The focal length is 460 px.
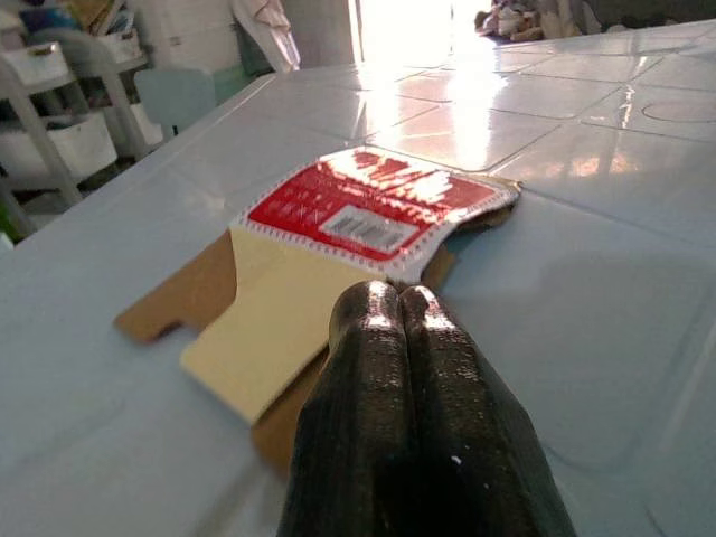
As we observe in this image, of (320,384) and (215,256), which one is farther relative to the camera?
(215,256)

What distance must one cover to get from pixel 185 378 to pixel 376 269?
64mm

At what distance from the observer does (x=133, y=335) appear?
0.490 ft

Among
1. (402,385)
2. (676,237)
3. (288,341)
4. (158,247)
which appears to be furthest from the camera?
(158,247)

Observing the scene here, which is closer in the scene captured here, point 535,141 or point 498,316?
point 498,316

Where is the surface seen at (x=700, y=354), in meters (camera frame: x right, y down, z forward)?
(0.085, 0.022, 0.113)

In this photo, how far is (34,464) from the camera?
0.116 m

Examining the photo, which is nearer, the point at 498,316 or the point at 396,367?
the point at 396,367

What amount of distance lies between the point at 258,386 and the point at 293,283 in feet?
0.135

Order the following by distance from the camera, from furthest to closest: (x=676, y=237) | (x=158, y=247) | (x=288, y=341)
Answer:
(x=158, y=247) → (x=676, y=237) → (x=288, y=341)

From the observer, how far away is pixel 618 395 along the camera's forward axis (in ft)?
0.342

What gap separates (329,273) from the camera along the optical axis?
0.476ft

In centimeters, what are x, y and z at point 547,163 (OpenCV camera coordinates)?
(9.5, -5.2, 23.2)

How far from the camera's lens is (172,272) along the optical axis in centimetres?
18.1

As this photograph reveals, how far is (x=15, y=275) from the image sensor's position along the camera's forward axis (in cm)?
21.2

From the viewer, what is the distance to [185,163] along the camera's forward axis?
334 mm

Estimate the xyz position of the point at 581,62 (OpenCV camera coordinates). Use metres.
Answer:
(0.216, -0.201, 0.446)

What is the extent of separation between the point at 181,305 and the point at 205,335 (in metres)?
0.025

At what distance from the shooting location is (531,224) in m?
0.177

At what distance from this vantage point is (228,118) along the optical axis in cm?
44.4

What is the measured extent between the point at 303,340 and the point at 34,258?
18.0cm

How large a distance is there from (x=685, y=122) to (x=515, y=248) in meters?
0.182

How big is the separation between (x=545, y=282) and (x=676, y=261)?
45 millimetres
